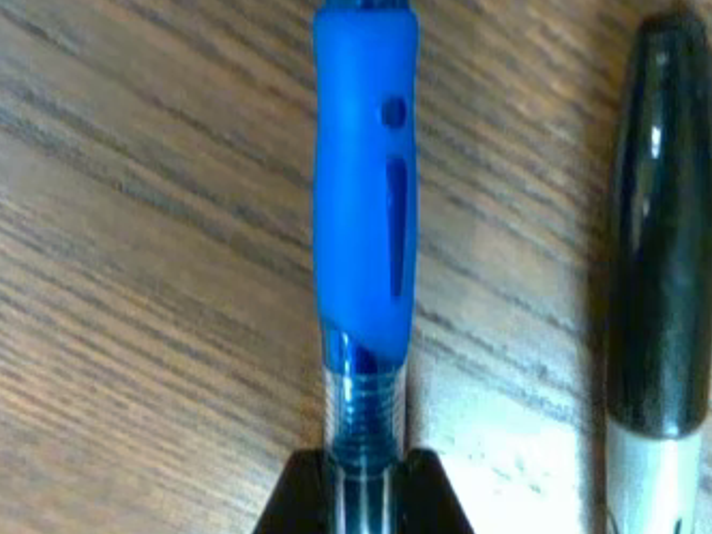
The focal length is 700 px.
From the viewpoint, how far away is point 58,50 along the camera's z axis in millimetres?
77

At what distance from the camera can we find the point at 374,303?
78mm

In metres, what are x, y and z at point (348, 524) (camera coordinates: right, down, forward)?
(-0.001, 0.032, 0.087)

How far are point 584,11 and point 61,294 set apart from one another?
0.238 ft

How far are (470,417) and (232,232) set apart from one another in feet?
0.140

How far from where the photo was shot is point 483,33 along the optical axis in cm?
7.9

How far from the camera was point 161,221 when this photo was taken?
86mm

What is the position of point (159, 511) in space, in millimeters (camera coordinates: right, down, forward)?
(-29, 36, 104)

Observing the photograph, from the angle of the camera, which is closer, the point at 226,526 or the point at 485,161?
the point at 485,161

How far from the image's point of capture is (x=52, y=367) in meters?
0.094

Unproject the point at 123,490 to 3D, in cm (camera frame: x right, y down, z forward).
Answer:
(-3.3, 3.2, 10.2)

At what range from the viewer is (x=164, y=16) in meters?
0.076

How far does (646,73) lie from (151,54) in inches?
2.18

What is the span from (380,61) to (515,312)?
4.0 centimetres

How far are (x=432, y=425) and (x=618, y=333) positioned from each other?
0.030m

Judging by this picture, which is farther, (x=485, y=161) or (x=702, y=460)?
(x=702, y=460)

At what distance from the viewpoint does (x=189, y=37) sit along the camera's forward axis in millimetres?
77

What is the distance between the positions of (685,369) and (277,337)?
0.169 feet

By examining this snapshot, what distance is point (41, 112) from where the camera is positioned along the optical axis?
80 mm

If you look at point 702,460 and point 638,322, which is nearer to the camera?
point 638,322

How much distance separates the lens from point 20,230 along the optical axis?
0.086 meters
